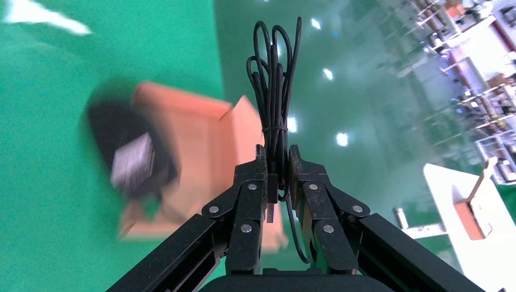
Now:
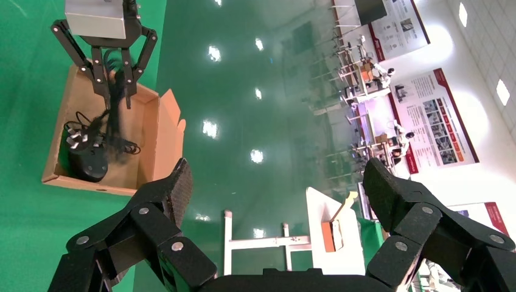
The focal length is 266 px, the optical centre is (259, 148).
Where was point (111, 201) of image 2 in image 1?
hidden
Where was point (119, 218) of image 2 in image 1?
on the gripper
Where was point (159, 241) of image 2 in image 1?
on the gripper
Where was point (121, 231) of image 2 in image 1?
on the gripper
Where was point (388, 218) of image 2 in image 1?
on the gripper
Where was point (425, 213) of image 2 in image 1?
on the gripper
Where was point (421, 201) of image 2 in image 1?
on the gripper
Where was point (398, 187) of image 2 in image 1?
on the gripper
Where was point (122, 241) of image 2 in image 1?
on the gripper
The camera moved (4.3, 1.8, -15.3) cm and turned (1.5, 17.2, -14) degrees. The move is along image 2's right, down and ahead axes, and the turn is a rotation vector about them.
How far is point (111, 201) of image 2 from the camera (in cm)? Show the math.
In image 1: hidden, so can't triangulate
Depth ≈ 52.4 cm
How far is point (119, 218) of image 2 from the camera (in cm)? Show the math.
In image 1: it moves with the camera, so can't triangulate
Depth ≈ 9.8 cm
